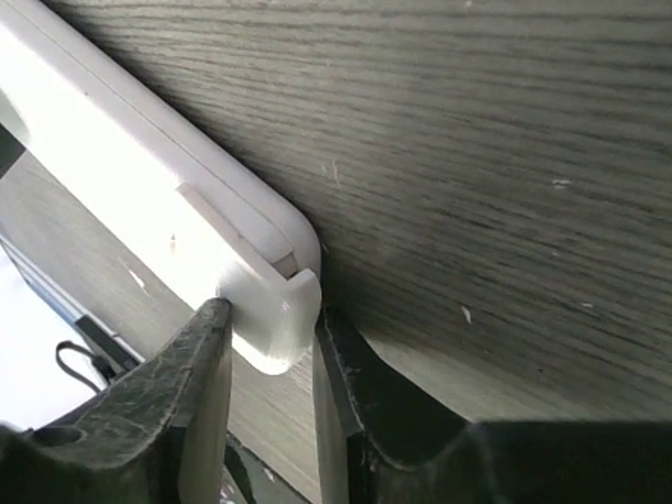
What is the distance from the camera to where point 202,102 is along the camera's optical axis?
134 millimetres

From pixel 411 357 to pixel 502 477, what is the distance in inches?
4.01

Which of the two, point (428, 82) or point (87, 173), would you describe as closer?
point (428, 82)

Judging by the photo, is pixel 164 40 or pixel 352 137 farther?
pixel 164 40

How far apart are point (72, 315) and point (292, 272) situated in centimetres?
46.0

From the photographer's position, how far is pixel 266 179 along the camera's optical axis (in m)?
0.134

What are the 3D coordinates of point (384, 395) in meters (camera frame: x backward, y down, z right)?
(-0.091, 0.020, 0.006)

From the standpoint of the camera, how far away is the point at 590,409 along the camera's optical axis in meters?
0.103

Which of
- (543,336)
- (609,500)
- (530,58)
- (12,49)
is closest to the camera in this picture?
(609,500)

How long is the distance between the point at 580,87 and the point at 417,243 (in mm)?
44

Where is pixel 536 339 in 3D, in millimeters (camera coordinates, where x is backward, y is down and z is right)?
(-102, 13, 30)

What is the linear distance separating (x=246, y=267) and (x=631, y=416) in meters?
0.068

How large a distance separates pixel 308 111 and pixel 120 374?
36.4 centimetres

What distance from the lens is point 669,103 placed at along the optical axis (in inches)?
2.53

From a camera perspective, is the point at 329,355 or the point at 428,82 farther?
the point at 329,355

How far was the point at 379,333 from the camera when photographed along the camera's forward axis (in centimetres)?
13.9

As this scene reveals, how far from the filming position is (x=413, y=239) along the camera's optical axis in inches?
4.29

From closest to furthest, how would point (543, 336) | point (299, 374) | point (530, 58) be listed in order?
1. point (530, 58)
2. point (543, 336)
3. point (299, 374)

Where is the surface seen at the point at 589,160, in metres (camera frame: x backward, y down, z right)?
(-0.075, -0.010, 0.028)

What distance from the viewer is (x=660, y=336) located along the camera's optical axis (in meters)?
0.083

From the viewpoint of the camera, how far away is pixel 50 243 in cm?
39.5

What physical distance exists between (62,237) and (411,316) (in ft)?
0.918

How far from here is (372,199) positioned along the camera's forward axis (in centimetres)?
11.0
